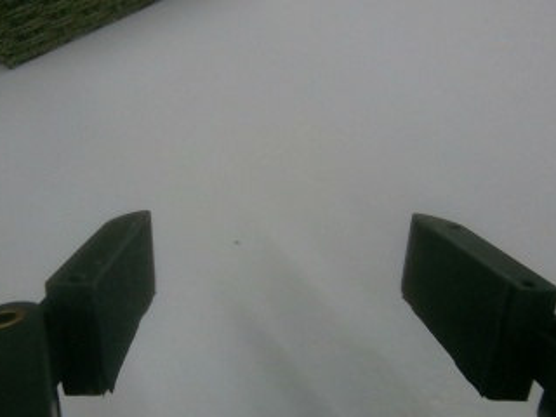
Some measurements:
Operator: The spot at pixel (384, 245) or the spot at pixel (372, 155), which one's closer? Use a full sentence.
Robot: Between the spot at pixel (372, 155) and the spot at pixel (384, 245), the lens is nearest to the spot at pixel (384, 245).
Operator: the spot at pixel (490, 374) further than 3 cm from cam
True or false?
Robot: true
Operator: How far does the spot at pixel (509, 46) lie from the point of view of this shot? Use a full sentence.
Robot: The spot at pixel (509, 46) lies at roughly 30.9 cm from the camera.
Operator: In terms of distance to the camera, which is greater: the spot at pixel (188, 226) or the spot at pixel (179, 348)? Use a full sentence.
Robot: Checking the spot at pixel (188, 226) against the spot at pixel (179, 348), the farther from the camera turns out to be the spot at pixel (188, 226).
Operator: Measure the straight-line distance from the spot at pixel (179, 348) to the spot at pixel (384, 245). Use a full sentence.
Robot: The real-world distance between the spot at pixel (179, 348) and the spot at pixel (384, 245) is approximately 11.9 cm.
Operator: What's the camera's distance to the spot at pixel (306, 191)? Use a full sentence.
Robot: Measured from the camera, the spot at pixel (306, 191) is 23.1 cm away.
